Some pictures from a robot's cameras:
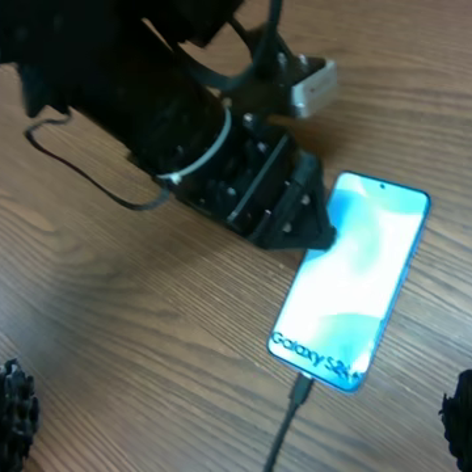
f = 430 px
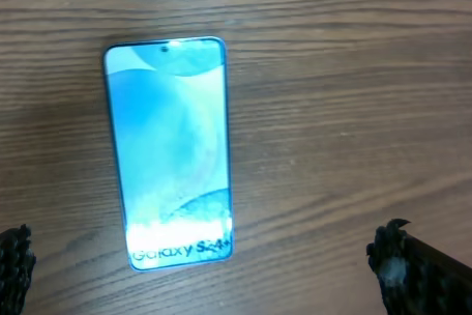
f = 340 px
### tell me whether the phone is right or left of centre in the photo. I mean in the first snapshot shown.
right

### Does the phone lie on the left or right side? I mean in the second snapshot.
left

